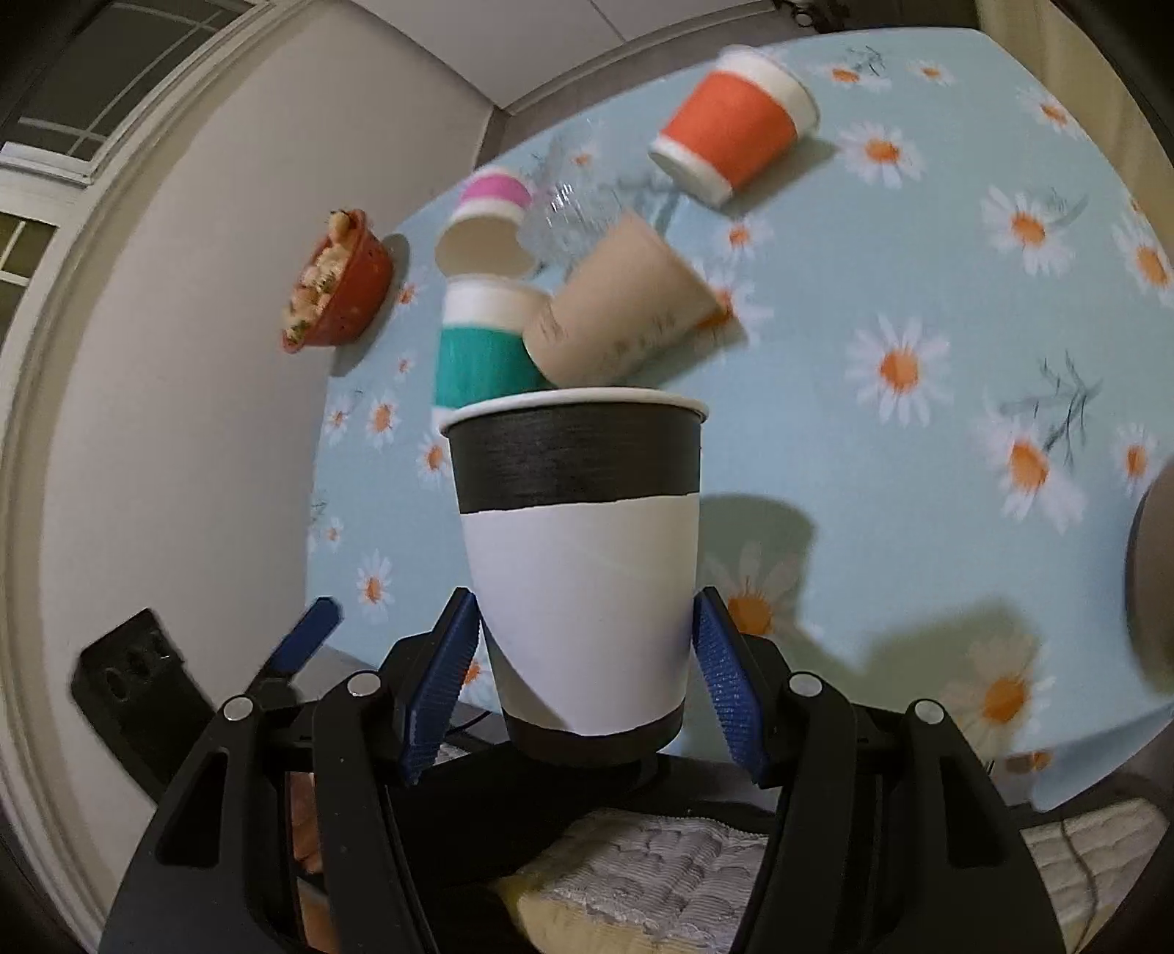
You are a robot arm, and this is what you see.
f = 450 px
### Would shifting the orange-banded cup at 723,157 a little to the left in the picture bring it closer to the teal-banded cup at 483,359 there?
yes

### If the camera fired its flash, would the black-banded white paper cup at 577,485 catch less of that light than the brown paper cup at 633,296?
no

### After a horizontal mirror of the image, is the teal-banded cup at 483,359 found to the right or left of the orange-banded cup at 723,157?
right

